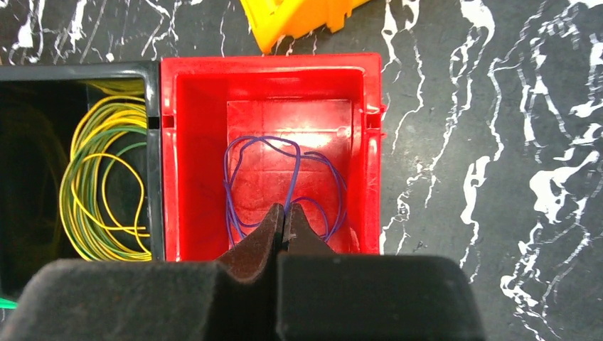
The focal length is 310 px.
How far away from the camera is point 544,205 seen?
22.6cm

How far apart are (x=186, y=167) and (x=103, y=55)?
0.16 meters

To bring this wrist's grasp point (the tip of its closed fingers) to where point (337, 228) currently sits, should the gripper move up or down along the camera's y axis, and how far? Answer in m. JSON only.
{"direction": "down", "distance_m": 0.025}

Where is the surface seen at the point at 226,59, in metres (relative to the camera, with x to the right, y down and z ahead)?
(-0.041, -0.061, 0.165)

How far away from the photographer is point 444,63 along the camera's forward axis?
0.23 metres

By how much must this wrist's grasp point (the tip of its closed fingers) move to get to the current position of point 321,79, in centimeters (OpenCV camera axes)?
(1.9, -7.2, 2.9)

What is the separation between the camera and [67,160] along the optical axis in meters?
0.24

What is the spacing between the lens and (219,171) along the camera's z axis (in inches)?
9.07

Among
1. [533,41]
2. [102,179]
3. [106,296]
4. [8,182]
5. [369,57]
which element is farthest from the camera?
[102,179]

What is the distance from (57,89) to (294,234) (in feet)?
0.70

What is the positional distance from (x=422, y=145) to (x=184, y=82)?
0.562ft

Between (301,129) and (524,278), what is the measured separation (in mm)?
205

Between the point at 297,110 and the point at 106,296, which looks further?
the point at 297,110

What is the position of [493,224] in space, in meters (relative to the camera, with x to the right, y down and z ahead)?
(0.145, 0.039, 0.232)

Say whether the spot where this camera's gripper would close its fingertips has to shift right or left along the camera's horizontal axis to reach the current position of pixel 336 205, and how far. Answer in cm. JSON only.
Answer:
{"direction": "right", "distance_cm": 3.5}

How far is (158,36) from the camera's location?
250mm

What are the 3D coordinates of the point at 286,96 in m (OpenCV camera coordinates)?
(-0.011, -0.057, 0.228)

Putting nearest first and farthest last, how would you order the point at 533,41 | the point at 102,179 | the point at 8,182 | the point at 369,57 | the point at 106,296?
1. the point at 106,296
2. the point at 369,57
3. the point at 8,182
4. the point at 533,41
5. the point at 102,179

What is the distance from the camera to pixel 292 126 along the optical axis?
0.783 feet

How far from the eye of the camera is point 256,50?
24.2cm

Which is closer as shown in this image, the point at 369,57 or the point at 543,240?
the point at 369,57

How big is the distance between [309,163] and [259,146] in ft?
0.14

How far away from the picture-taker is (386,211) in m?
0.24

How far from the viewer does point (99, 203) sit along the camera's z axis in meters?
0.26

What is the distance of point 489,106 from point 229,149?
0.653 ft

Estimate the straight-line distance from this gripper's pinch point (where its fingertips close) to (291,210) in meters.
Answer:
0.02

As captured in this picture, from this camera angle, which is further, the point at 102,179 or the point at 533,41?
the point at 102,179
